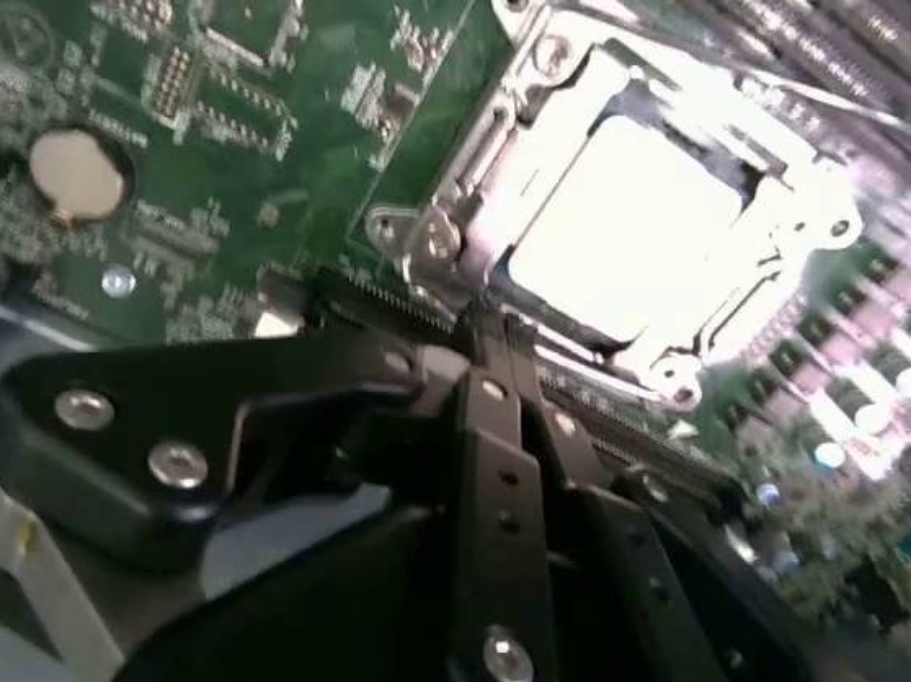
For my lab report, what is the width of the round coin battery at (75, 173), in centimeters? Close to 2.1 centimeters.
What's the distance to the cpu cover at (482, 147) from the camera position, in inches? Maybe 5.5 inches.
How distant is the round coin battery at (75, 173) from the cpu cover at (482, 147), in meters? They're about 0.091 meters apart.
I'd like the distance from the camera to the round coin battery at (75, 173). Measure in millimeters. Roughly 144 millimeters.
